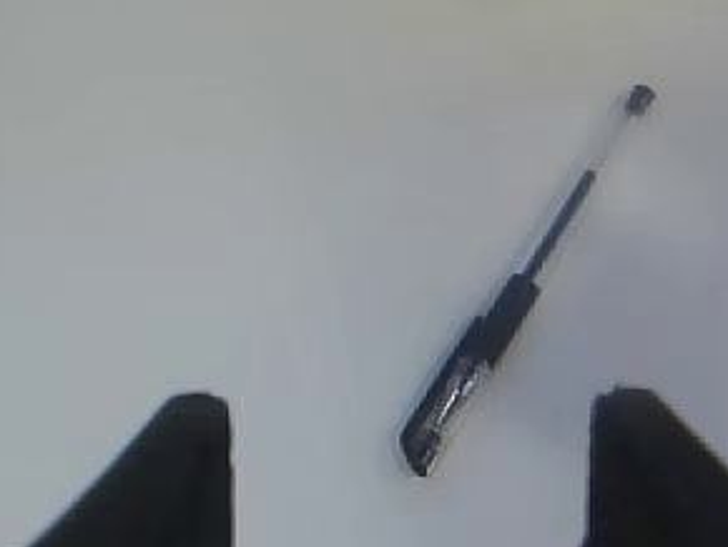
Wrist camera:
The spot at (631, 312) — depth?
Looks like 0.385m.
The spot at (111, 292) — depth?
Looks like 0.388m.
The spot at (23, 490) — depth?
Looks like 0.365m.
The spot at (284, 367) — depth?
Looks like 0.378m.
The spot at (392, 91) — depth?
Looks like 0.414m.
